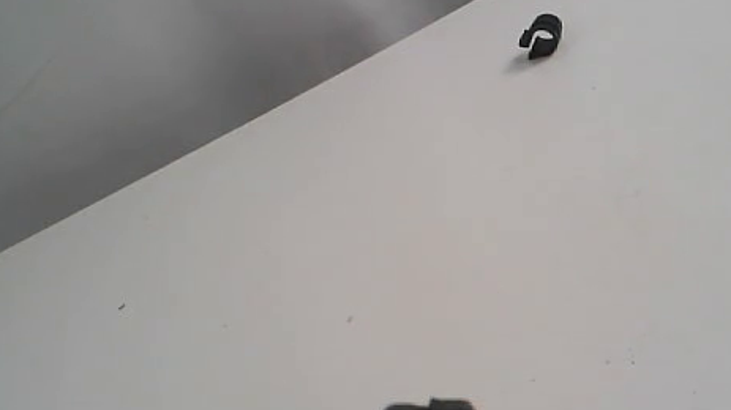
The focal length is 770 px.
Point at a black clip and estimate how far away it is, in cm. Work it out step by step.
Pixel: (543, 38)
Endpoints: (527, 52), (559, 20)
Size in the image = √((559 - 527)² + (52 - 20)²) = 45 px
Real size ≈ 2.9 cm
Distance = focal length × real size / size in the image = 770 × 2.9 / 45 = 49.6 cm
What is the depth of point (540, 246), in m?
0.39
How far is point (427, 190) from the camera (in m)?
0.47
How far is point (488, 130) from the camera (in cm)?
48.3
